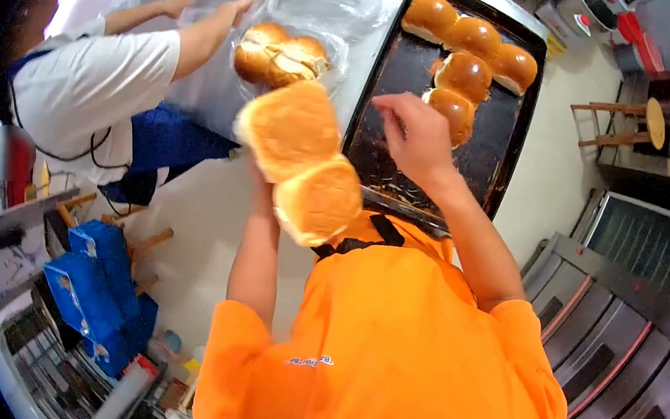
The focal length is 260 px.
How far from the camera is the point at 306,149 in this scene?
334mm

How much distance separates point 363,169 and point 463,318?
41.0 centimetres

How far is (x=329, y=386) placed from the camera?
0.636ft

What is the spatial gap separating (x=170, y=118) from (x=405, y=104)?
0.710 m

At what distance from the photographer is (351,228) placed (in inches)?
21.04

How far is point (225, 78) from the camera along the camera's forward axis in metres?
0.667

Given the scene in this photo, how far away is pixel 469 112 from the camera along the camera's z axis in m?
0.478

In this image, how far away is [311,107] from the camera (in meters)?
0.322

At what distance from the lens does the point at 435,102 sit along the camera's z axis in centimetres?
49.5

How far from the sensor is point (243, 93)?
57.4cm

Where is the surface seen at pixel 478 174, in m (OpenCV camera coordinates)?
(0.348, -0.089, 0.566)

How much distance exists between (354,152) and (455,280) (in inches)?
14.22

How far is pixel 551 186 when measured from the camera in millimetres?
1908

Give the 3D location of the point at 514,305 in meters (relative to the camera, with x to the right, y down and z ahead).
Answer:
(0.280, 0.153, 0.320)

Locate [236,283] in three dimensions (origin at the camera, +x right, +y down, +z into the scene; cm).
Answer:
(-18.3, 13.4, 44.1)

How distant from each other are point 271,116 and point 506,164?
1.817ft

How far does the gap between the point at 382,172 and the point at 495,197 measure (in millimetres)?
294
